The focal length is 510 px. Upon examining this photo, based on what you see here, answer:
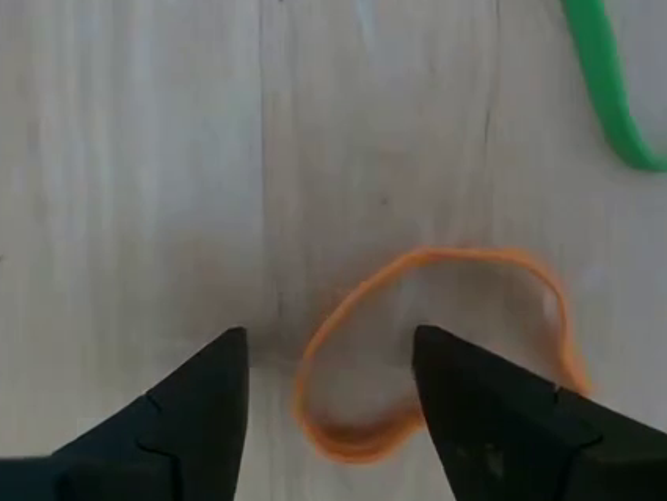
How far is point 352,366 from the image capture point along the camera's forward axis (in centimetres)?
11.4

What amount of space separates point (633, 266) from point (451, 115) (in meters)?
0.051

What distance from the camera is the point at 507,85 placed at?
0.107 meters

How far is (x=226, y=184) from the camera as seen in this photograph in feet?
0.347

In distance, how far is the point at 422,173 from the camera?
0.108 meters

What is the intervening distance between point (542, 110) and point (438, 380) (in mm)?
59

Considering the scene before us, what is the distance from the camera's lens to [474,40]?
4.13 inches

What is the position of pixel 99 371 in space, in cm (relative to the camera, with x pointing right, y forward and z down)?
(-5.3, 11.0, 2.7)

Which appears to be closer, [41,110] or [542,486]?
[542,486]

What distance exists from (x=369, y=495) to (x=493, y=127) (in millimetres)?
86

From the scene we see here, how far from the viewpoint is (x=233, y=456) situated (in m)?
0.085

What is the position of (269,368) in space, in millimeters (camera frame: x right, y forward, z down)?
(-15, 113, 26)

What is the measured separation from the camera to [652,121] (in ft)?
0.361

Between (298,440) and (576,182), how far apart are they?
0.269ft

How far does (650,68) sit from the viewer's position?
10.8cm

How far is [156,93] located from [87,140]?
1.8 centimetres

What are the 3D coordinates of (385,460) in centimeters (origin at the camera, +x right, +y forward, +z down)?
(1.2, 11.8, 4.8)

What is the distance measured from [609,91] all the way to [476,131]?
0.026m

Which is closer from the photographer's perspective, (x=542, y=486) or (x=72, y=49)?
(x=542, y=486)

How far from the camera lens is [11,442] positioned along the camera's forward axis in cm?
11.1
